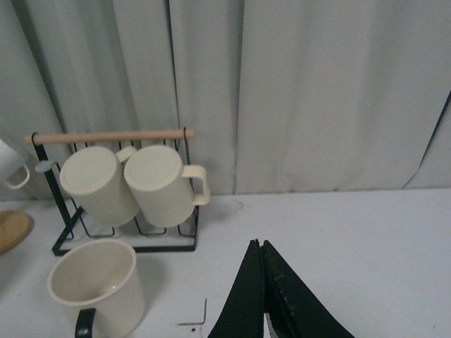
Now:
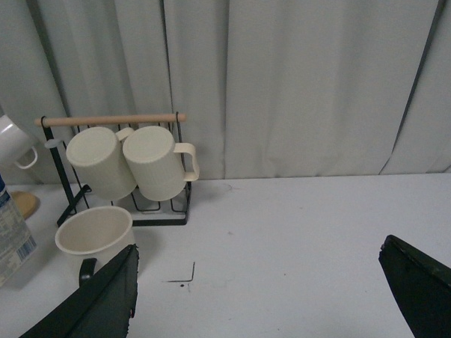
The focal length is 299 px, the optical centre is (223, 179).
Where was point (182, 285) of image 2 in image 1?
[193, 329]
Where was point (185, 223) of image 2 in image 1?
[193, 249]
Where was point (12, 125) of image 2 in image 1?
[0, 142]
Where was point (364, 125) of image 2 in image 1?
[391, 138]
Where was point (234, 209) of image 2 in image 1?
[247, 231]
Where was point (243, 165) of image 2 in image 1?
[255, 180]
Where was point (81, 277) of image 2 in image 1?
[78, 331]
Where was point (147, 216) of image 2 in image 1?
[152, 241]
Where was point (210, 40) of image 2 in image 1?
[222, 46]
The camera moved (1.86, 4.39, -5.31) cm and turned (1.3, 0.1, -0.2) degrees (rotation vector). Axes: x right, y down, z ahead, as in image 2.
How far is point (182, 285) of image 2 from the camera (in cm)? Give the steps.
Same point in image 1: (193, 329)
Lens distortion: small
With the camera's turn undone = (193, 329) rotated by (-1.3, -0.1, 0.2) degrees = (192, 338)
Parallax in y = 338 - 285 = 53 px
Pixels from centre = 338 - 179 = 159 px
Depth = (focal length * move down - pixels from centre * move ahead) / parallax = (299 * 4.39 - 159 * (-5.31)) / 53 = (1312.61 - (-844.29)) / 53 = 2156.9 / 53 = 40.7 cm
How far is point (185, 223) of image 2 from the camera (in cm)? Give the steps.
Same point in image 1: (193, 249)
Lens distortion: small
With the camera's turn undone = (193, 249) rotated by (-1.3, -0.1, 0.2) degrees = (192, 256)
Parallax in y = 256 - 223 = 33 px
Pixels from centre = 256 - 179 = 77 px
Depth = (focal length * move down - pixels from centre * move ahead) / parallax = (299 * 4.39 - 77 * (-5.31)) / 33 = (1312.61 - (-408.87)) / 33 = 1721.48 / 33 = 52.2 cm
